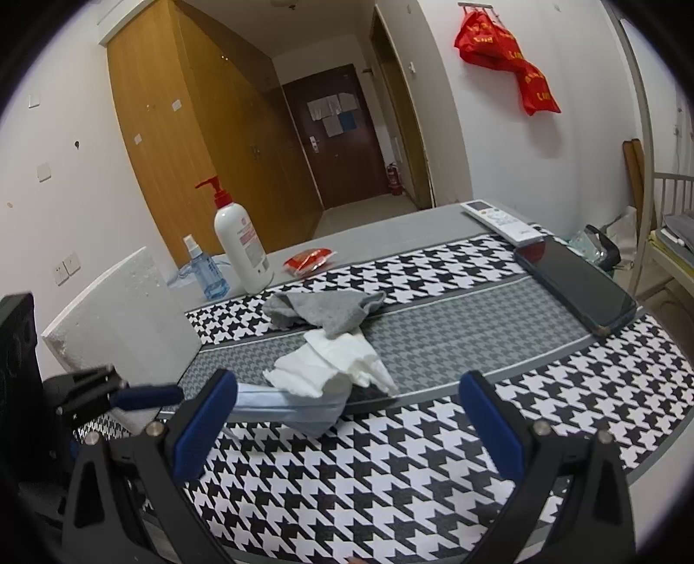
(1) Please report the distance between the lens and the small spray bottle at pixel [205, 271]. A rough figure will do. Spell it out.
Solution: forty-three centimetres
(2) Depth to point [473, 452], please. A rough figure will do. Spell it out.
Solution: thirteen centimetres
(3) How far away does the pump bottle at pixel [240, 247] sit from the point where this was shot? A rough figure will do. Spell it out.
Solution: thirty-seven centimetres
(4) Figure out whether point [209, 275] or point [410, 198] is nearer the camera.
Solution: point [209, 275]
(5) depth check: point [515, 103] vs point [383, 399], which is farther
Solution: point [515, 103]
